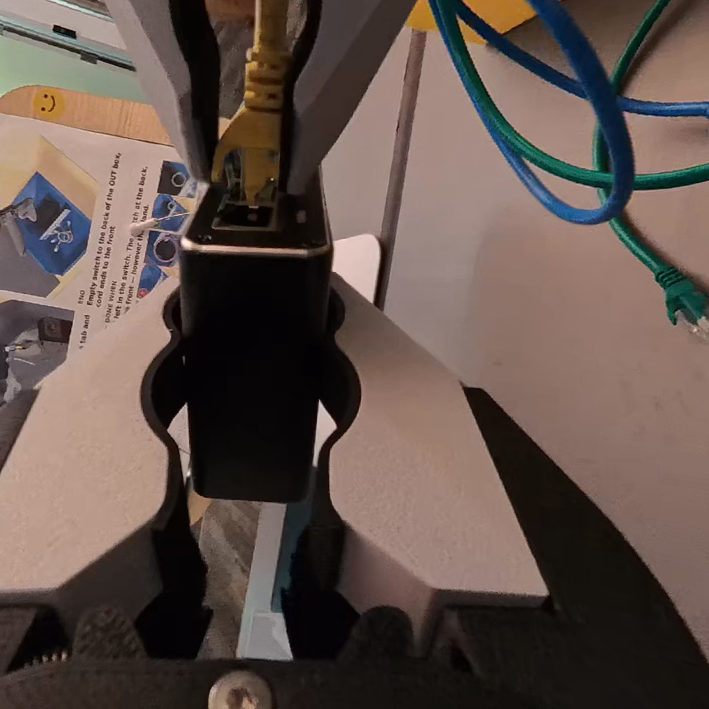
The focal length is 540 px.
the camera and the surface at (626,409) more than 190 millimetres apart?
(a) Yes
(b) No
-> a
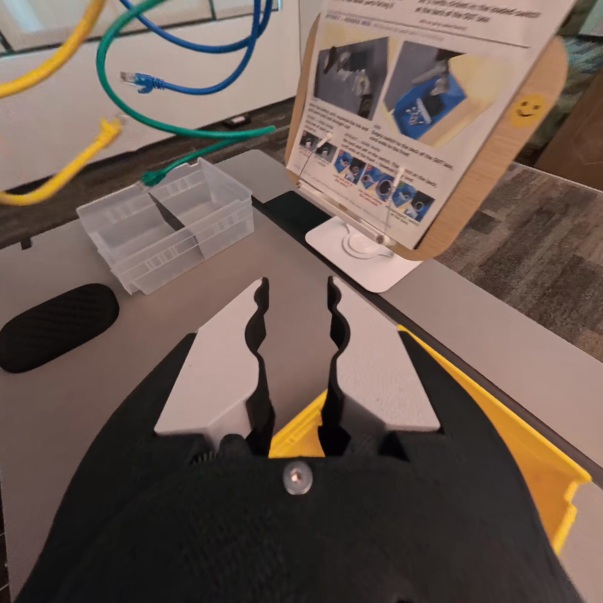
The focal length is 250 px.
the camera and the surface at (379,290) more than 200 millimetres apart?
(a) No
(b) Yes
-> b
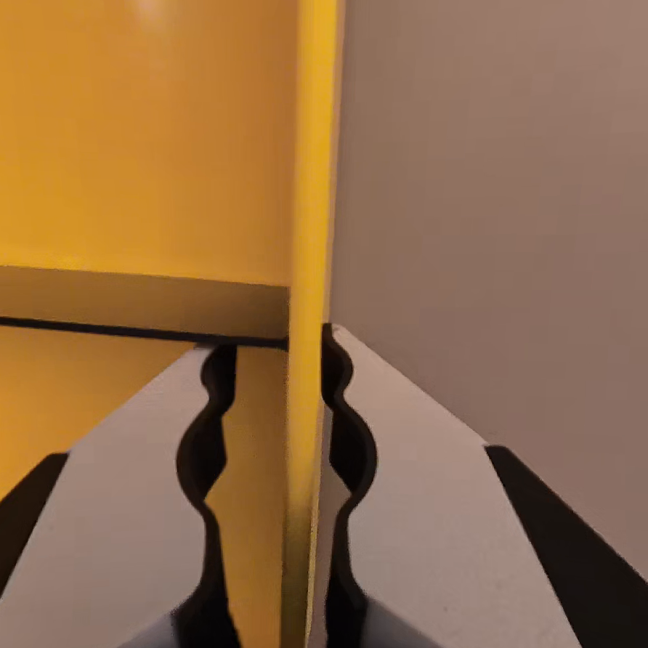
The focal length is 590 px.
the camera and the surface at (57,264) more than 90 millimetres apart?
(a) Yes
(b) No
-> a
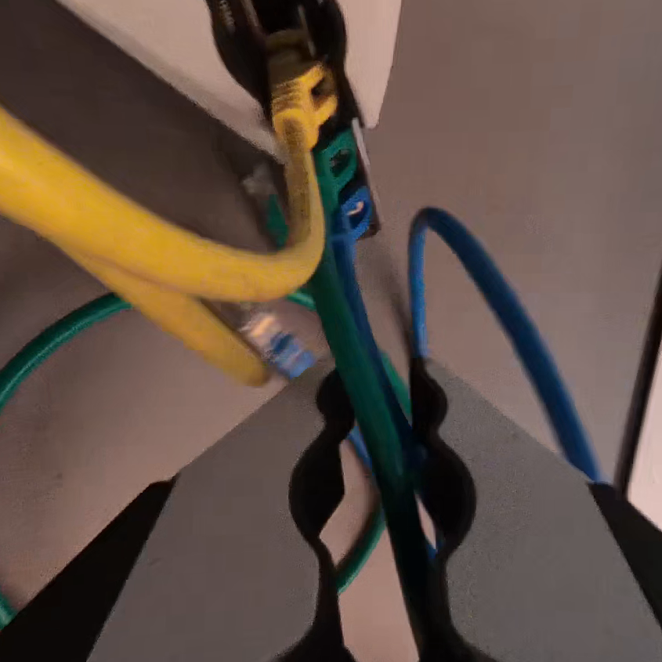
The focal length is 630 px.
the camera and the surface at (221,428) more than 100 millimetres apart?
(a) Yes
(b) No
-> a
